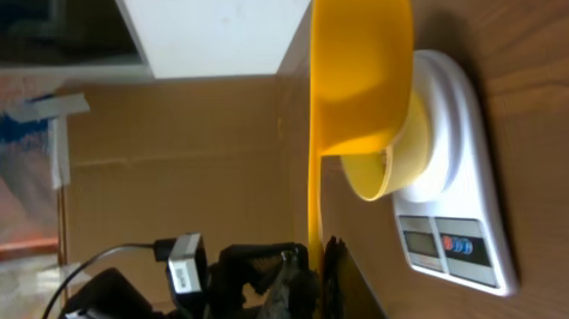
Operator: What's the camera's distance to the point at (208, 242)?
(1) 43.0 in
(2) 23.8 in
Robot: 1
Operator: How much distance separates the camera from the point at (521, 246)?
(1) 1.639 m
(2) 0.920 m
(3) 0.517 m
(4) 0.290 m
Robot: 4
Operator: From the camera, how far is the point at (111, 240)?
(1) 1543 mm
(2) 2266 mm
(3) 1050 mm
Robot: 3
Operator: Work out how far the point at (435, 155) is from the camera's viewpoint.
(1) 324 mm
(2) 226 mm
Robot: 1
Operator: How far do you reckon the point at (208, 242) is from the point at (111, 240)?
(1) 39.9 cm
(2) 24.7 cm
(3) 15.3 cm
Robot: 2
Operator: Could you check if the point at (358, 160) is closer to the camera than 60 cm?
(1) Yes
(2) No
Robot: 1
